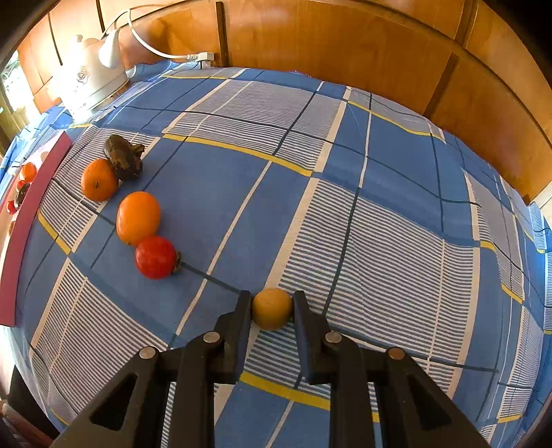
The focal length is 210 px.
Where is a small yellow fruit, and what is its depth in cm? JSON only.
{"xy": [272, 314], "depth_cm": 10.8}
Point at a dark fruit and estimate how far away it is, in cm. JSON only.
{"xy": [123, 157], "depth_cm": 13.2}
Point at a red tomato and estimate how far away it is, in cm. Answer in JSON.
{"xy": [155, 257], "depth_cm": 11.3}
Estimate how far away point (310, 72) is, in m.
0.274
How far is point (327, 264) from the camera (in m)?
0.134
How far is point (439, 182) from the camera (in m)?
0.172
